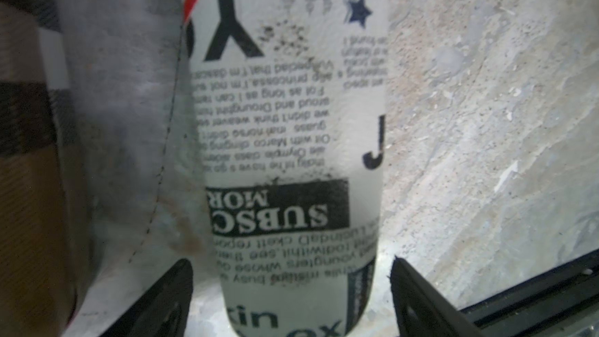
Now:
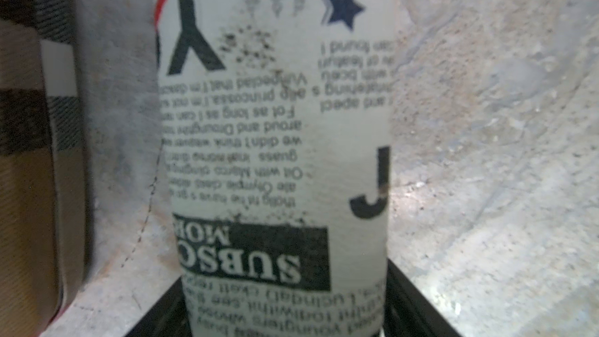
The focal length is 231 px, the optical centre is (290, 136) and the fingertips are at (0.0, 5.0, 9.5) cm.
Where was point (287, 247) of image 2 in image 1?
[317, 198]
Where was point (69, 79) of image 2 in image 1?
[63, 71]
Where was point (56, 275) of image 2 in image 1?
[68, 281]
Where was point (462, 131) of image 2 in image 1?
[415, 102]
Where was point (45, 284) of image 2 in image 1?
[62, 288]
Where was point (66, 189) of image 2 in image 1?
[71, 188]
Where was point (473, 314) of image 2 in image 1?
[425, 238]
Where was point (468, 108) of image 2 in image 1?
[418, 85]
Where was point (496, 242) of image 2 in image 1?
[438, 182]
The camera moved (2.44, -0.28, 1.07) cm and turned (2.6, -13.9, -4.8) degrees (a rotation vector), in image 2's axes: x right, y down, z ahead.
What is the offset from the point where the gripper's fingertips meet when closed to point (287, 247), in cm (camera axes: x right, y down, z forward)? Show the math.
In image 1: (317, 198)
Lens distortion: small
Corrected for the turn = (317, 198) rotated by (-2.6, 13.9, 4.8) degrees = (371, 218)
Shift in x = 371 − 287 = 84 px
Pixels from centre = 371 − 290 = 81 px
Depth = (focal length × move right − pixels from centre × move ahead) ÷ shift = (231 × 2.44 − 81 × 1.07) ÷ 84 = (563.64 − 86.67) ÷ 84 = 476.97 ÷ 84 = 5.7 cm
Right of the camera = (x − centre x) × depth ÷ focal length = (287 − 290) × 5.7 ÷ 231 = -0.1 cm
Down from the camera = (y − centre y) × depth ÷ focal length = (247 − 136) × 5.7 ÷ 231 = 2.7 cm
From the fingertips = (right, down, depth) − fingertips = (-0.1, 2.7, 5.7) − (0.0, 5.0, 9.5) = (-0.1, -2.3, -3.8) cm
Between the fingers? no
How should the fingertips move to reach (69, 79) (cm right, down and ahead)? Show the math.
In image 1: (63, 71)
Lens distortion: small
Corrected for the turn = (63, 71) rotated by (-2.6, 13.9, 4.8) degrees = (159, 79)
Shift in x = 159 − 69 = 90 px
Pixels from centre = 159 − 290 = -131 px
Depth = (focal length × move right − pixels from centre × move ahead) ÷ shift = (231 × 2.44 − (-131) × 1.07) ÷ 90 = (563.64 − (-140.17)) ÷ 90 = 703.81 ÷ 90 = 7.8 cm
Right of the camera = (x − centre x) × depth ÷ focal length = (69 − 290) × 7.8 ÷ 231 = -7.5 cm
Down from the camera = (y − centre y) × depth ÷ focal length = (79 − 136) × 7.8 ÷ 231 = -1.9 cm
From the fingertips = (right, down, depth) − fingertips = (-7.5, -1.9, 7.8) − (0.0, 5.0, 9.5) = (-7.5, -6.9, -1.7) cm
Between the fingers? no
